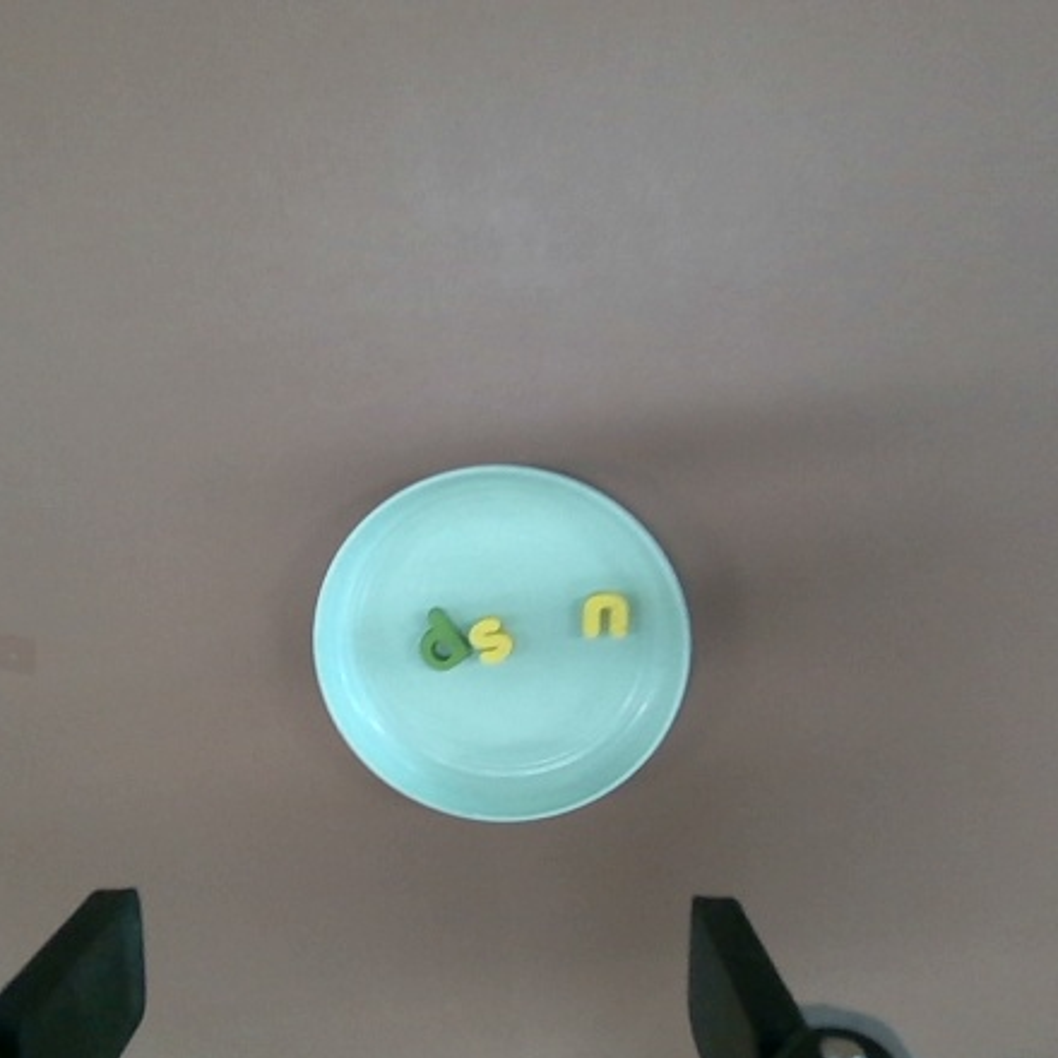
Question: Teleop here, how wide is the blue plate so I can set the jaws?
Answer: I'd put it at 7.9 inches.

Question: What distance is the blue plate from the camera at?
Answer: I'd estimate 20.7 inches.

